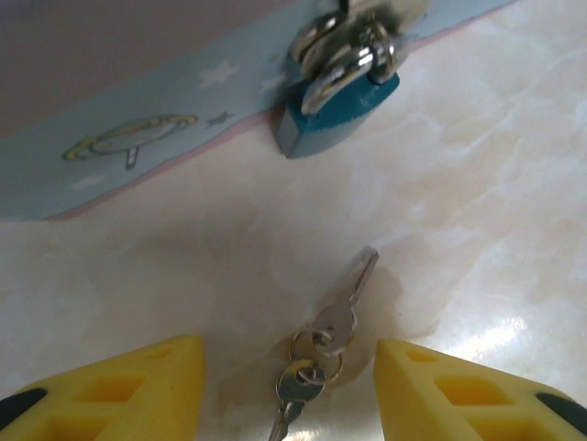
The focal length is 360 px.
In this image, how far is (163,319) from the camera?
0.321ft

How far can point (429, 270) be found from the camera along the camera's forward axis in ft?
0.334

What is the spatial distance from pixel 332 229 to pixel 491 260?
0.047 metres

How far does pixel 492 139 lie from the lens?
102 mm

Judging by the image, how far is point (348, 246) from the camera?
10.0cm

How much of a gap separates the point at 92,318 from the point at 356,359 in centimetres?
7.3

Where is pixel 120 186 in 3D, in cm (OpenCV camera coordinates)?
(-4.5, -1.0, 9.6)

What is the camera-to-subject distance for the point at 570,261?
10.4 cm

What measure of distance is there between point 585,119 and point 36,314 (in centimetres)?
16.4

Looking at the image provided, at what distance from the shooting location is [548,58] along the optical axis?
0.336ft

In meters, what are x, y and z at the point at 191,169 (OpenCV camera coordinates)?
(-0.026, -0.015, 0.097)

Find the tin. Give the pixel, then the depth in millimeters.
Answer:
(138, 152), 69 millimeters

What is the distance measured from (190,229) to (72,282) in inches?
1.36

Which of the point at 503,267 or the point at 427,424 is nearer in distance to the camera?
the point at 427,424

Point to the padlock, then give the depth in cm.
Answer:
[341,115], 7.3 cm

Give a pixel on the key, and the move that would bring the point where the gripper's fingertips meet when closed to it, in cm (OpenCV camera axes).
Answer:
[344,309], offset (1.5, -1.0, 0.7)

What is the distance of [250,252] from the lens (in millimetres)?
99

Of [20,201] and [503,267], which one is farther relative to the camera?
[503,267]

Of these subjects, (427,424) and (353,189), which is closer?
(427,424)

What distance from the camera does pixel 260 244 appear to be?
9.9 centimetres
